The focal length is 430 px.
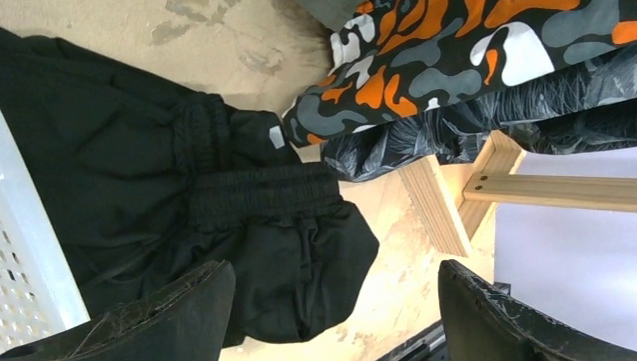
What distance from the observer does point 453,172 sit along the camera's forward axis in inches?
24.39

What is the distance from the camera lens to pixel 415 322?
0.59m

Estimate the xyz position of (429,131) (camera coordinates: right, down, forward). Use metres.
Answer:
(0.094, -0.041, 0.356)

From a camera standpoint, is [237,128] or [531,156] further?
[531,156]

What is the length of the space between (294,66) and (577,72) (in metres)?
0.25

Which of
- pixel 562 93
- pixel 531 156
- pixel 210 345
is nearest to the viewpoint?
pixel 210 345

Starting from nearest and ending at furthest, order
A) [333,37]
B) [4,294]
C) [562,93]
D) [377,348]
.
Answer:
[4,294], [562,93], [333,37], [377,348]

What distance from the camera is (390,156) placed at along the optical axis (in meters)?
0.39

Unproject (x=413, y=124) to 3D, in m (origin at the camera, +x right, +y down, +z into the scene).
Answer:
(0.083, -0.048, 0.368)

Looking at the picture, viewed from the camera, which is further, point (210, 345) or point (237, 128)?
point (237, 128)

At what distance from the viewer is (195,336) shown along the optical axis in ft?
0.37

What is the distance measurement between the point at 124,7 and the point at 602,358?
0.34 metres

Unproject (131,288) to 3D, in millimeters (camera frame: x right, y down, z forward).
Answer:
(-124, 72, 293)

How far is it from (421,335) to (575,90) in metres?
0.45

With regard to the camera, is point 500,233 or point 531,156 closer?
point 531,156

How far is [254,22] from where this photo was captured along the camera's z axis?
38.6cm

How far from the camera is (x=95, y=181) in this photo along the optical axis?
27.9 cm

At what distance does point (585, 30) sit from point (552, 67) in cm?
2.6

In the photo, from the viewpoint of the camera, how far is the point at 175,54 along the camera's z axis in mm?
342

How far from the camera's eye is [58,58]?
0.849 feet

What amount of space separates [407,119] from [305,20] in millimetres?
148

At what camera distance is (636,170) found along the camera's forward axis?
612mm

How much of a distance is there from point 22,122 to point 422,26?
26.4 cm
